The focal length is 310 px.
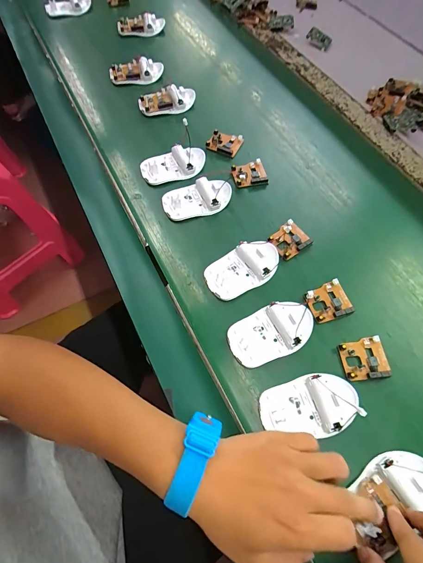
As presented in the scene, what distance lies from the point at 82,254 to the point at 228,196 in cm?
94.7

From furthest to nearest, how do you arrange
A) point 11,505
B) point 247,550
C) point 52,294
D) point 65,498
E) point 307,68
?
point 52,294, point 307,68, point 65,498, point 11,505, point 247,550

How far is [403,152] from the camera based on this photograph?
49.8 centimetres

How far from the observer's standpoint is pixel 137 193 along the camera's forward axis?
1.468 feet

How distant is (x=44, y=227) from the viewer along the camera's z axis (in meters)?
1.068

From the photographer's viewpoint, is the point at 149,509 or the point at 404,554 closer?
the point at 404,554

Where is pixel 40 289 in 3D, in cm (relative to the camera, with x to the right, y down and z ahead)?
(-65.2, 2.9, 117.2)

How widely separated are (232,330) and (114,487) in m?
0.265

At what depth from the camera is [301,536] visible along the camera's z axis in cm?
21.2

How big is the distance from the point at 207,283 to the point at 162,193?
6.36 inches

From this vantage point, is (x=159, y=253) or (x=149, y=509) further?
(x=149, y=509)

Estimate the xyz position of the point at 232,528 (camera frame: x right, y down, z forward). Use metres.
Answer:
(0.015, 0.175, 0.218)

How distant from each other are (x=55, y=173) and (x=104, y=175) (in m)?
1.157

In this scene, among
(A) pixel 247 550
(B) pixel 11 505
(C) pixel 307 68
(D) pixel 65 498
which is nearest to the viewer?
(A) pixel 247 550

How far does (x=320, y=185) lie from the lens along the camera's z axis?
1.524 ft

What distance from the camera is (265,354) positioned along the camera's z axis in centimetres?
33.7

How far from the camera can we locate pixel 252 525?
21.5 centimetres

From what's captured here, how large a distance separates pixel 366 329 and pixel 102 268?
1.079 meters

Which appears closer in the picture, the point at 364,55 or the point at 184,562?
the point at 184,562

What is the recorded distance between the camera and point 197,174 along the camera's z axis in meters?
0.457

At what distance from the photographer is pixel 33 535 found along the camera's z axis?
32.9 centimetres

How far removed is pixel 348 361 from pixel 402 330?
80 mm

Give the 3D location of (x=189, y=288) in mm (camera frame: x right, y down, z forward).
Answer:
(-26, 8, 377)
